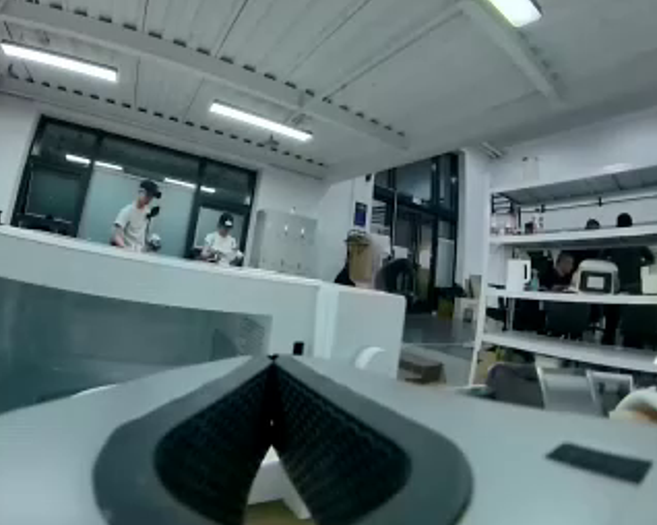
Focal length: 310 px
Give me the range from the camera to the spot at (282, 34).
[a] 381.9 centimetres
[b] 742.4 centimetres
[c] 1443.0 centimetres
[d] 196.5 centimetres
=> [d] 196.5 centimetres
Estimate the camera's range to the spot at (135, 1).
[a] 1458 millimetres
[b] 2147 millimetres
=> [a] 1458 millimetres
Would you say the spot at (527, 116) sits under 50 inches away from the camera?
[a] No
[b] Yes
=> [a] No
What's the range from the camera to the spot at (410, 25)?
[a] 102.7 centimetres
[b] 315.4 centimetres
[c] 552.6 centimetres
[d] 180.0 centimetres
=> [d] 180.0 centimetres
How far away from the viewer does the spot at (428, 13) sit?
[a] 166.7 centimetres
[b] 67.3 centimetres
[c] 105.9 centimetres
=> [a] 166.7 centimetres
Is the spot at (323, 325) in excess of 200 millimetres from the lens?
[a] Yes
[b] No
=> [a] Yes
